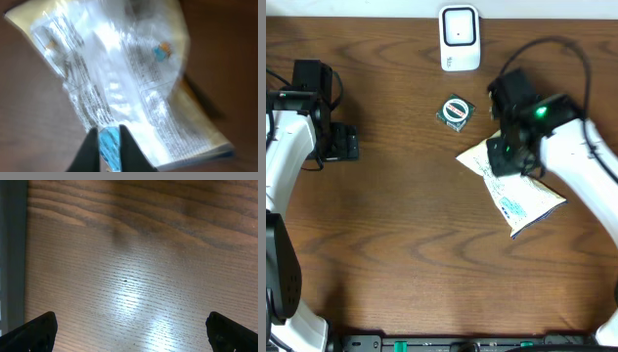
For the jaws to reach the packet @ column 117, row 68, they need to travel 0.5 inches right, 0.1 inches up and 3.5 inches forward.
